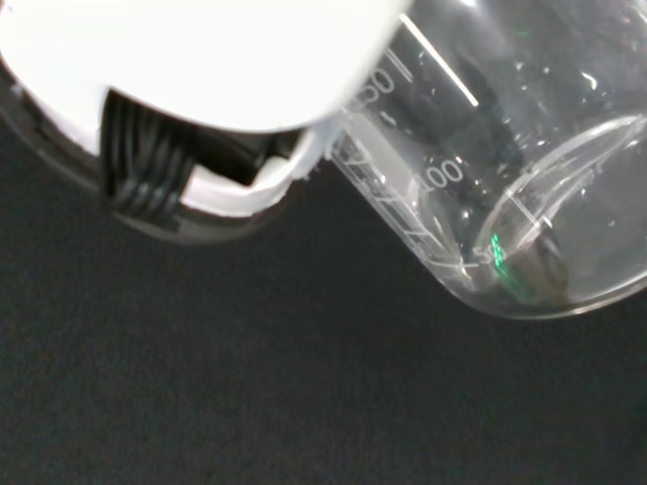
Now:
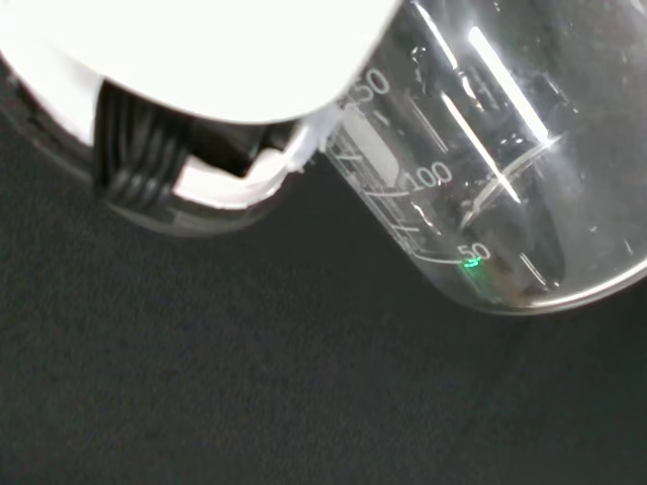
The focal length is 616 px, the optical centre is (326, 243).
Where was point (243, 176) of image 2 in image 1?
[248, 184]
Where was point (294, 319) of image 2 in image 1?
[365, 409]
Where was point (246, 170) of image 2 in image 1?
[251, 178]
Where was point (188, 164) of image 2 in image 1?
[195, 173]
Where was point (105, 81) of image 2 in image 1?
[111, 90]
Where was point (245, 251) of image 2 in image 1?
[308, 328]
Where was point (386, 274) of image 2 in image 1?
[470, 357]
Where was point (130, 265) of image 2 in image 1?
[189, 342]
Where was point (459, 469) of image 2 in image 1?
out of view
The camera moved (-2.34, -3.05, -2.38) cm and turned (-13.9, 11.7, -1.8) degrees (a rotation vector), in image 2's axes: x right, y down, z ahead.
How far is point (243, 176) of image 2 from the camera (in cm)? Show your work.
In image 1: (248, 184)
Lens distortion: small
Corrected for the turn = (248, 184) rotated by (13.9, -11.7, 1.8) degrees = (110, 14)
Disparity in y = 14 - 176 = -162 px
Pixels from centre = 14 - 243 = -229 px
Depth = (focal length * move down - pixels from centre * move ahead) / disparity = (616 * (-3.05) - (-229) * (-2.38)) / (-162) = (-1878.8 - 545.02) / (-162) = -2423.82 / (-162) = 15.0 cm
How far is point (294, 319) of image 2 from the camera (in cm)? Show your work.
In image 1: (365, 409)
Lens distortion: small
Corrected for the turn = (365, 409) rotated by (13.9, -11.7, 1.8) degrees = (236, 255)
Disparity in y = 255 - 319 = -64 px
Pixels from centre = 255 - 243 = 12 px
Depth = (focal length * move down - pixels from centre * move ahead) / disparity = (616 * (-3.05) - 12 * (-2.38)) / (-64) = (-1878.8 - (-28.56)) / (-64) = -1850.24 / (-64) = 28.9 cm
